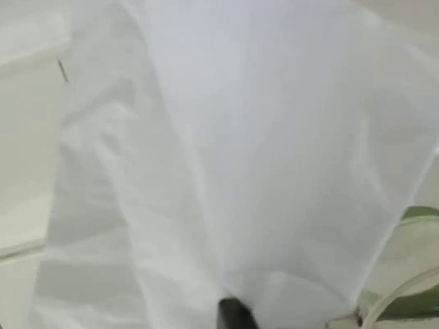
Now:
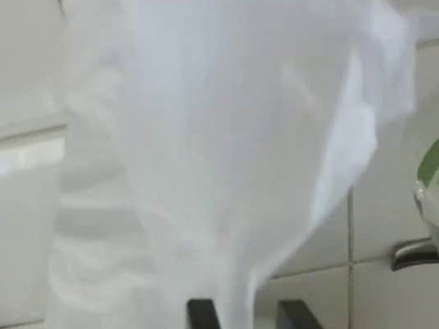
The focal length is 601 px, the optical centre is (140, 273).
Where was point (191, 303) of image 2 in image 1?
moved
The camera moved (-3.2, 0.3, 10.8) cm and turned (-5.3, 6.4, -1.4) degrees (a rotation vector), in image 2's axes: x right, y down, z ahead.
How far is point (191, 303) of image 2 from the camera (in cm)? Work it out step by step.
In image 1: it moved, so can't triangulate
Depth by eye: about 16.6 cm
